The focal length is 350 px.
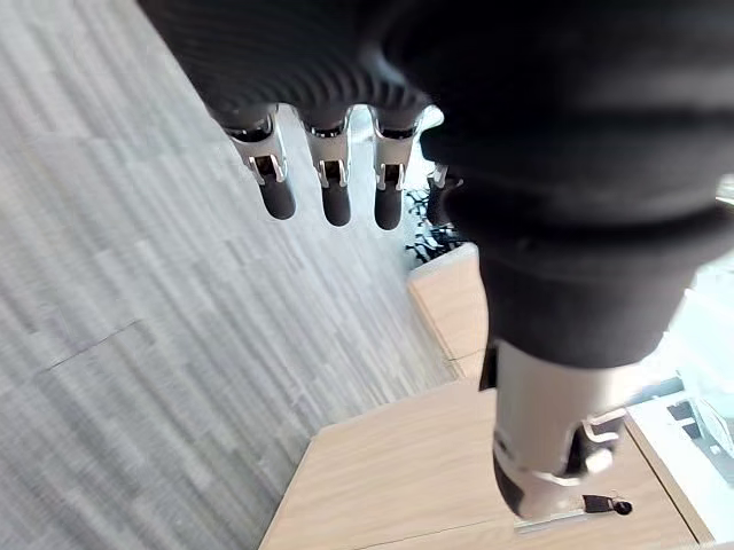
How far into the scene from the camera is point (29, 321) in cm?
62.3

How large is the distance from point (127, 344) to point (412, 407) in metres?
0.712

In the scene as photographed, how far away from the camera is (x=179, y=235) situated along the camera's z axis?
1057 millimetres

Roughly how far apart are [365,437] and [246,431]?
0.325 metres

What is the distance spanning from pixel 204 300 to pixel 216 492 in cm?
50.8

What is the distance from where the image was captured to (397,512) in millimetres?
682

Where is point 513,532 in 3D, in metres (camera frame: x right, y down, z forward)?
(0.206, 0.375, 0.526)

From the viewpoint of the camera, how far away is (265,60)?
0.070 meters

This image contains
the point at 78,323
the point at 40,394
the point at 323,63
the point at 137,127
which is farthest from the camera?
the point at 137,127

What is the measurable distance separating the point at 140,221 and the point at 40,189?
8.79 inches

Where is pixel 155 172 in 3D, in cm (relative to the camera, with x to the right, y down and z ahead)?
(-69.5, -35.3, 109.2)

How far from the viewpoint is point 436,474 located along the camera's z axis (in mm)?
714

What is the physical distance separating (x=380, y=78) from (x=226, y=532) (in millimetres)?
977

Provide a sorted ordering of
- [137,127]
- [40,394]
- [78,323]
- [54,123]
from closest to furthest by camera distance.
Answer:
[40,394], [78,323], [54,123], [137,127]

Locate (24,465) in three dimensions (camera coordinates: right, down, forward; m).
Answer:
(-0.551, 0.283, 0.533)

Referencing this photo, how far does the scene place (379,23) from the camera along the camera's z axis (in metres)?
0.054

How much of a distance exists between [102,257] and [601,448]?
1007mm

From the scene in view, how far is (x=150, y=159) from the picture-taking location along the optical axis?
109.6cm

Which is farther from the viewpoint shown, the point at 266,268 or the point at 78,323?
the point at 266,268

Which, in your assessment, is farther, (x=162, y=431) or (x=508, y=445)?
(x=162, y=431)

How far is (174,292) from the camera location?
0.944m

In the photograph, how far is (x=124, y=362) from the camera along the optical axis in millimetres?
740

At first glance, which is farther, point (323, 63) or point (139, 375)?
point (139, 375)
